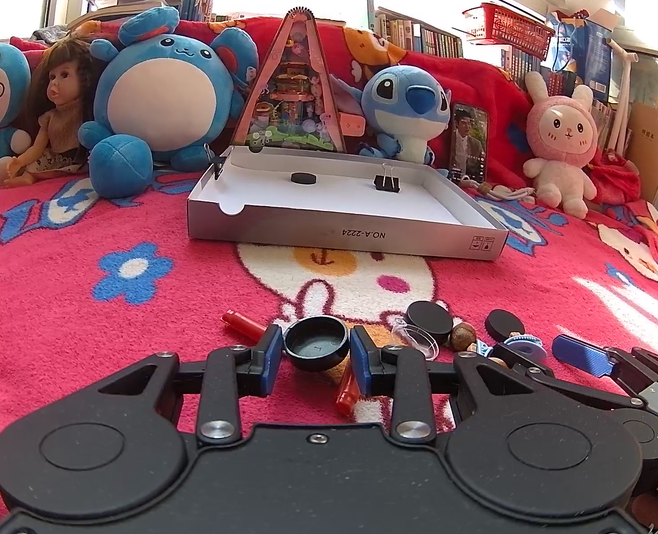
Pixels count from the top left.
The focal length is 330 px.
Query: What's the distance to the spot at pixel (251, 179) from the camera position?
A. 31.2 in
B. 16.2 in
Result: B
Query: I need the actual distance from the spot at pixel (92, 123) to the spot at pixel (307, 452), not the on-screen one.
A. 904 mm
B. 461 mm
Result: B
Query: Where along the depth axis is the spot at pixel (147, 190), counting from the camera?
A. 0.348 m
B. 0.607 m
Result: A
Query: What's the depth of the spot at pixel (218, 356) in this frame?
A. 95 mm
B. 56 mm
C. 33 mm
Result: A
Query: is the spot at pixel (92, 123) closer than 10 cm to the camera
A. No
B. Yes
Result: A
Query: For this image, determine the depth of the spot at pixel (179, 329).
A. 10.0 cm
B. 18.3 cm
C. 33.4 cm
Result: B
